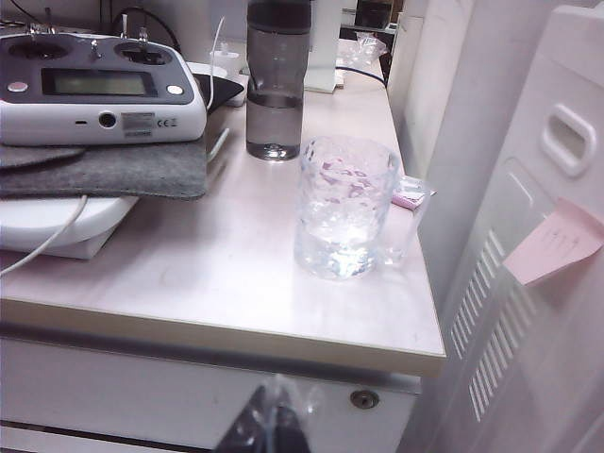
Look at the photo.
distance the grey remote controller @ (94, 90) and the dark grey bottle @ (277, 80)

20.2 cm

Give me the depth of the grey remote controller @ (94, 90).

35.5 cm

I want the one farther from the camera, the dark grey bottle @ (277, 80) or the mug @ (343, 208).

the dark grey bottle

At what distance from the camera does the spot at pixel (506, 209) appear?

46.5 cm

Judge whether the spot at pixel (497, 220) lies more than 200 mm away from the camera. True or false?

true

